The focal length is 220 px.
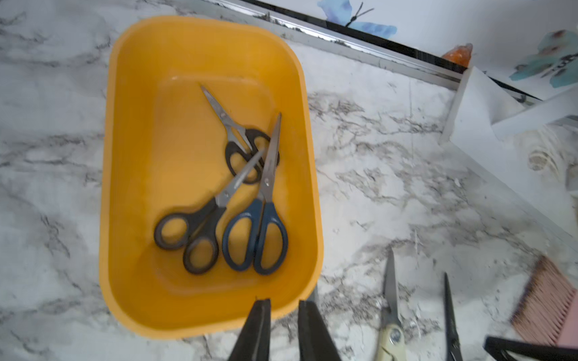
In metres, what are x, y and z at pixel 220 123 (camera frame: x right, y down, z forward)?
(-0.079, -0.062, 0.258)

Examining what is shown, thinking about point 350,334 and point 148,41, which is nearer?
point 148,41

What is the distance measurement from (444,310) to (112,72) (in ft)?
1.40

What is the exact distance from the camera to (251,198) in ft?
0.82

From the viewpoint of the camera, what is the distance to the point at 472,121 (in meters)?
0.35

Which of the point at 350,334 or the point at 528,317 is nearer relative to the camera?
the point at 350,334

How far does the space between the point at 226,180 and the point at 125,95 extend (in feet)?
0.37

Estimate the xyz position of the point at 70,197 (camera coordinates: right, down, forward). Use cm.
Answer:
(-20.4, 1.5, 20.4)

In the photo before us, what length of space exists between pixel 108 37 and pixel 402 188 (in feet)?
1.28

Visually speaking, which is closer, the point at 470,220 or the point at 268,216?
the point at 268,216

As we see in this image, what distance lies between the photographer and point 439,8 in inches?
12.62

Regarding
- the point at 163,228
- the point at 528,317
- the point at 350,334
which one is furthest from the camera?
the point at 528,317

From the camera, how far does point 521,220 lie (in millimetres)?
353

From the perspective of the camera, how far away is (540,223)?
359mm

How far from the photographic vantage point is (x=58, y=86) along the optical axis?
0.722 ft

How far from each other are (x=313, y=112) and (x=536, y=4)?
1.044ft

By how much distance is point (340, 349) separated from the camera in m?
0.24

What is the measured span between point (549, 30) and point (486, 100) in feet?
0.35

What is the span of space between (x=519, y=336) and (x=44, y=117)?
23.88 inches

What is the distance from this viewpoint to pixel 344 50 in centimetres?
34.7

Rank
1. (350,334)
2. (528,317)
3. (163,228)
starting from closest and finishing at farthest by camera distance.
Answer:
(163,228) < (350,334) < (528,317)

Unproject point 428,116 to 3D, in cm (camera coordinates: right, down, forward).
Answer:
(20.9, -9.0, 34.6)

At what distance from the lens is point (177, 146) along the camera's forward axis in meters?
0.24
